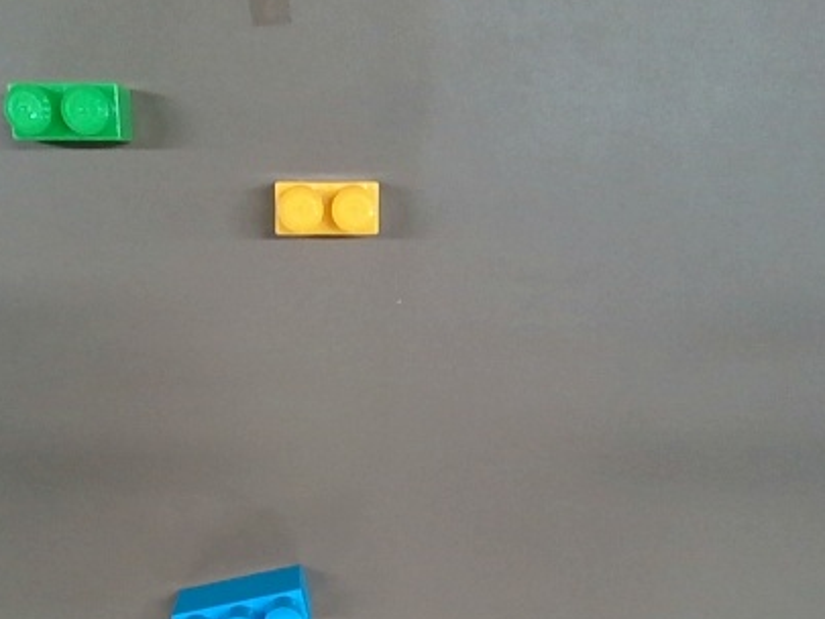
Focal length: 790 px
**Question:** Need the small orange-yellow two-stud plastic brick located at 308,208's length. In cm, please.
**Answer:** 6.0 centimetres.

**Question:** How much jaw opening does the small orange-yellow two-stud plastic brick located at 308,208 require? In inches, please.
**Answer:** 1.2 inches.

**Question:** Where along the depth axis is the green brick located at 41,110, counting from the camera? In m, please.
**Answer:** 0.440 metres.

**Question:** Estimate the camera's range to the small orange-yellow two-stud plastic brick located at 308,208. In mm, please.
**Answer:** 465 millimetres.

